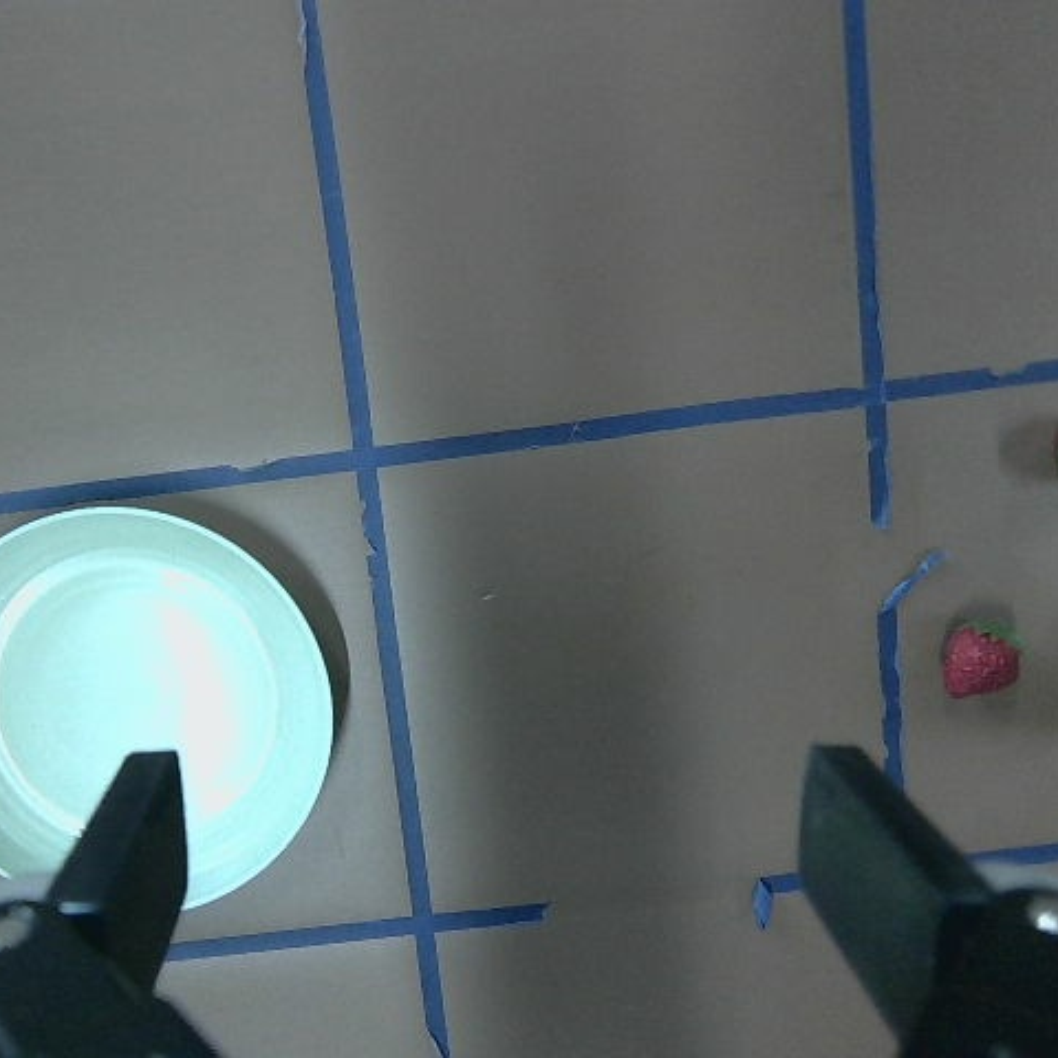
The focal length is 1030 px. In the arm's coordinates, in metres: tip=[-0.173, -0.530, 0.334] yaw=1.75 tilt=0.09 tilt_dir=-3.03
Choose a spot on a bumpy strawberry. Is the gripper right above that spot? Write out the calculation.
Bumpy strawberry: at (984, 651)
Spot straight below the gripper: (454, 524)
Offset right in the picture ~ 0.239 m
Offset up in the picture ~ -0.060 m
Picture right, in the arm's axes = (cos(yaw), sin(yaw)) = (cos(1.75), sin(1.75)) = (-0.178, 0.984)
Picture up, in the arm's axes = (-sin(yaw), cos(yaw)) = (-0.984, -0.178)
Move = offset right * picture right + offset up * picture up = 0.239 * (-0.178, 0.984) + (-0.060) * (-0.984, -0.178) = (0.016, 0.246) m
Goal = tip + move = (-0.173, -0.530) + (0.016, 0.246) = (-0.157, -0.284) m
Length of the move = sqrt(0.016**2 + 0.246**2) = 0.247 m
Lined up (within 0.02 m)? 0.247 >= 0.02, so no
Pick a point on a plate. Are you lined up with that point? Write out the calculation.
Plate: at (106, 633)
Spot straight below the gripper: (454, 524)
Offset right in the picture ~ -0.167 m
Offset up in the picture ~ -0.049 m
Picture right, in the arm's axes = (cos(yaw), sin(yaw)) = (cos(1.75), sin(1.75)) = (-0.178, 0.984)
Picture up, in the arm's axes = (-sin(yaw), cos(yaw)) = (-0.984, -0.178)
Move = offset right * picture right + offset up * picture up = -0.167 * (-0.178, 0.984) + (-0.049) * (-0.984, -0.178) = (0.078, -0.156) m
Goal = tip + move = (-0.173, -0.530) + (0.078, -0.156) = (-0.095, -0.686) m
Length of the move = sqrt(0.078**2 + (-0.156)**2) = 0.174 m
Lined up (within 0.02 m)? 0.174 >= 0.02, so no
